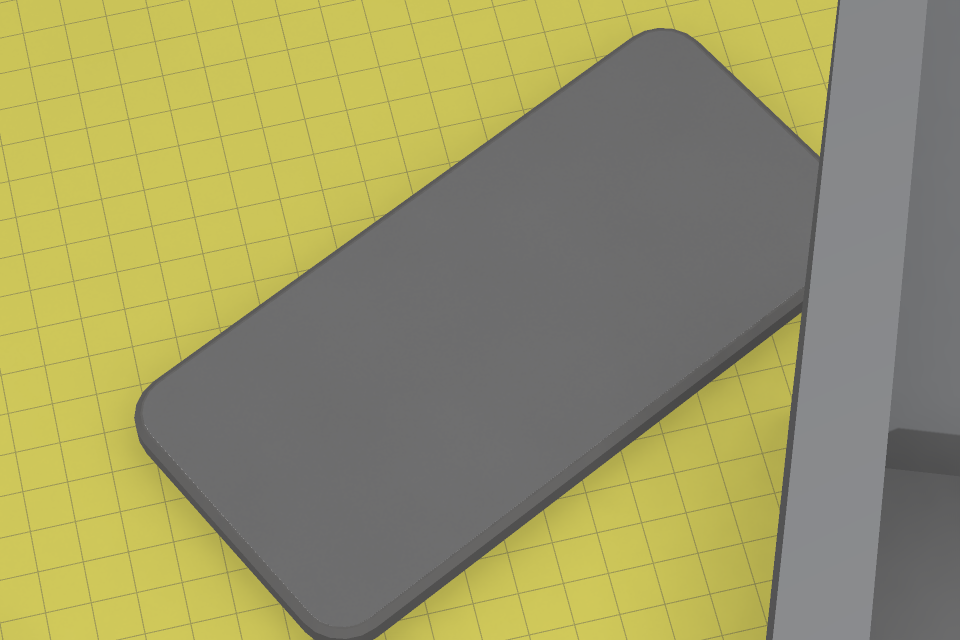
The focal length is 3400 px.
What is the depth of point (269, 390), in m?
0.74
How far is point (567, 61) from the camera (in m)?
0.79
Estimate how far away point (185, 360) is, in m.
0.74
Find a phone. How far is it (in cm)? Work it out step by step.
Location: (492, 337)
Edges: (224, 540), (777, 117)
Size in the image = sqrt((777 - 224)^2 + (540 - 117)^2) = 696 px
Physical size: about 15.9 cm
Depth = focal length * physical size / size in the image = 3400 * 15.9 / 696 = 77.7 cm
